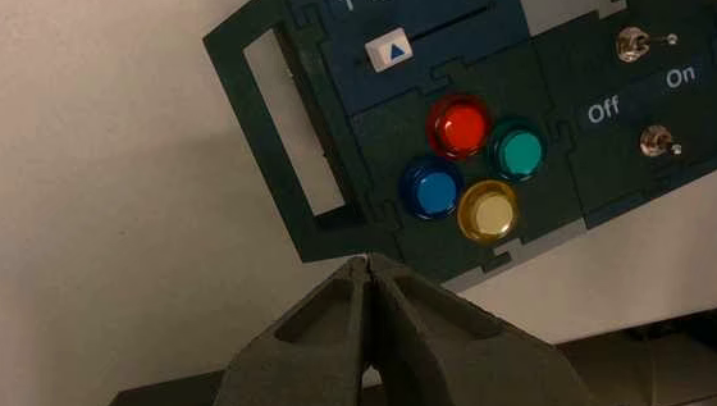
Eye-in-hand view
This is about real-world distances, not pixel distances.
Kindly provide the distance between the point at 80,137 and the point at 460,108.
8.7 in
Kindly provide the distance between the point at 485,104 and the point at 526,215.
2.5 in
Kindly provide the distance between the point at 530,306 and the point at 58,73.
13.7 in
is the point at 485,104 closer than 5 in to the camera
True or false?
False
